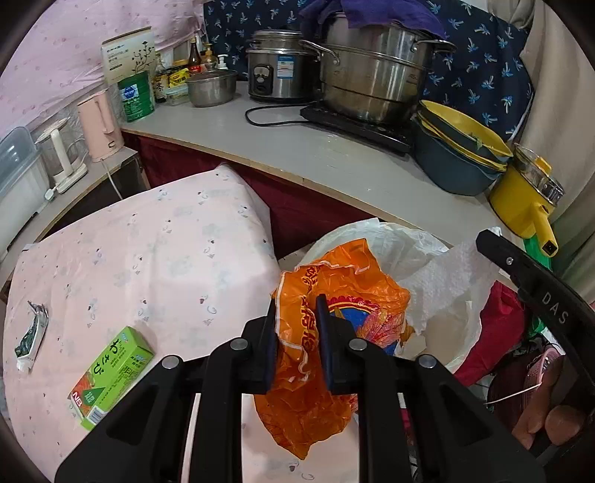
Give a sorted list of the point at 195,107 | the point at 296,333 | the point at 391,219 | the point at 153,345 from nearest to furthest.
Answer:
the point at 296,333
the point at 153,345
the point at 391,219
the point at 195,107

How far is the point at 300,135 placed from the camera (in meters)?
0.483

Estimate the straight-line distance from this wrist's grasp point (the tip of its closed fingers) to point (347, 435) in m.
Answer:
0.170

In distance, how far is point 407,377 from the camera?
6.2 cm

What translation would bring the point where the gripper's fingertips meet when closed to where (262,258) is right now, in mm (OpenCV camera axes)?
(-46, -12, 165)

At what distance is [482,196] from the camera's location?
412 millimetres

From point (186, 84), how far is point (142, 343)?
932 mm

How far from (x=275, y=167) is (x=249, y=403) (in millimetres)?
358

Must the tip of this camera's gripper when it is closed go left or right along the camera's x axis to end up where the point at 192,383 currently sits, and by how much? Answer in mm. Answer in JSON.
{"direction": "left", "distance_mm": 36}

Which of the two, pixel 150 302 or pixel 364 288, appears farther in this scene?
pixel 150 302

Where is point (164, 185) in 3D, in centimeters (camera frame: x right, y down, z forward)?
(-26.6, -11.2, 39.2)

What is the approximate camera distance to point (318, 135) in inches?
19.37

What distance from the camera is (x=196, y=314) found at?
0.240m

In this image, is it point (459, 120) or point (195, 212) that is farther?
point (459, 120)

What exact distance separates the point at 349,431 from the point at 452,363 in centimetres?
13.7

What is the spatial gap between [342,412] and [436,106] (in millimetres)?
592

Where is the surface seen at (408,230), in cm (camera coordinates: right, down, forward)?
(16.6, -1.5, 31.6)

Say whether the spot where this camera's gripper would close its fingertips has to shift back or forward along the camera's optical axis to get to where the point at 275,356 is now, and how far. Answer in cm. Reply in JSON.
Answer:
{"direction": "back", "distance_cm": 5.1}

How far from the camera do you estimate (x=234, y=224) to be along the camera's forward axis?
33.0 cm

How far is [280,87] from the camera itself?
1.926 ft

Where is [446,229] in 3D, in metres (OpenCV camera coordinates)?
(0.246, -0.020, 0.321)

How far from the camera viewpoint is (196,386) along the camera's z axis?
6.2 centimetres

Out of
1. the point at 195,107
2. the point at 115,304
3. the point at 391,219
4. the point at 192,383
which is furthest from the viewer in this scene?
the point at 195,107

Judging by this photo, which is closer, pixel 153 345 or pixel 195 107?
pixel 153 345

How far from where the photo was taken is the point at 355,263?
13.5 cm

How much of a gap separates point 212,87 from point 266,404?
807mm

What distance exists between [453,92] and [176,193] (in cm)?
86.4
